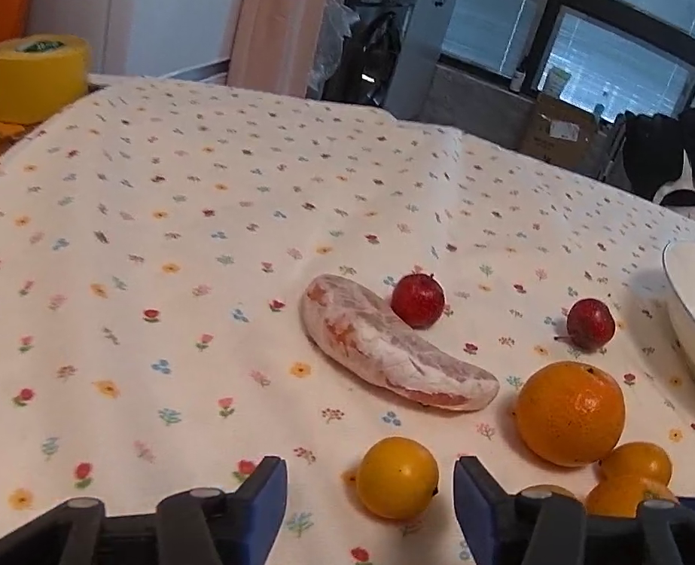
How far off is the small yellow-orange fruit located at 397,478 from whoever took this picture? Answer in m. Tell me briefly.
It's about 0.160m away.
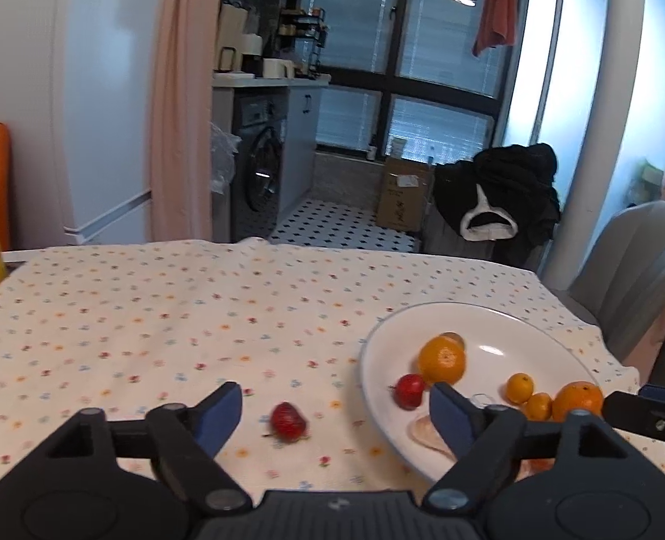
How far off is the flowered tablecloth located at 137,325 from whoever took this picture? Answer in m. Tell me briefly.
It's about 0.311m away.
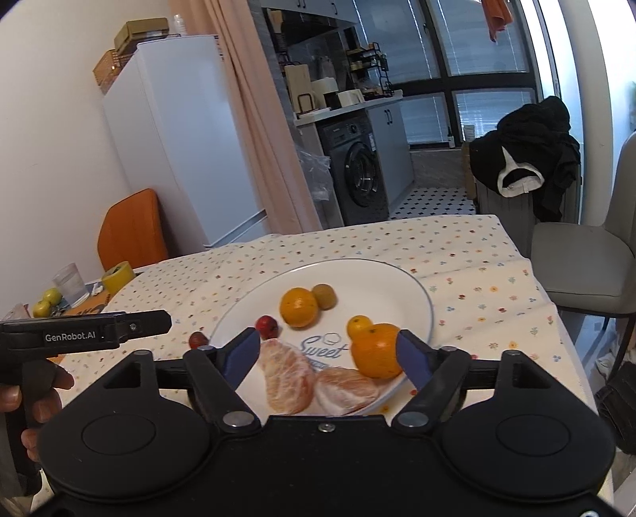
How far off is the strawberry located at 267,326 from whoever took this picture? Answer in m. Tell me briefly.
It's about 0.292m away.
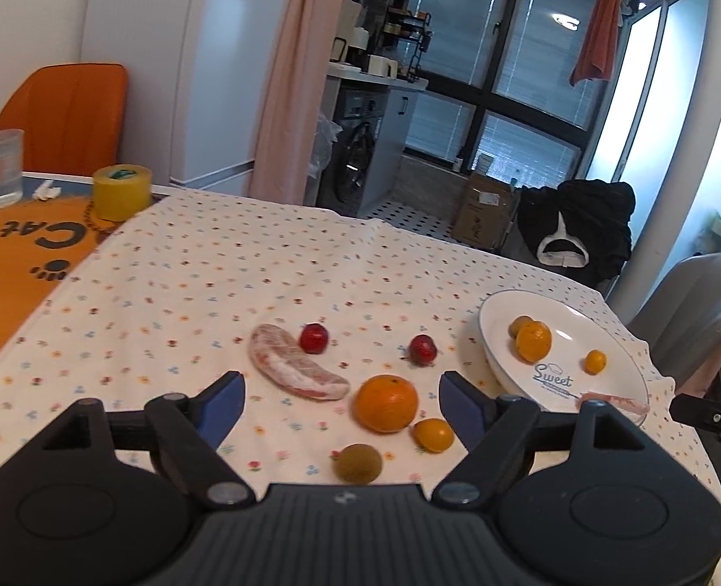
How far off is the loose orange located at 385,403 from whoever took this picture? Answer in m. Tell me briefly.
It's about 0.259m away.
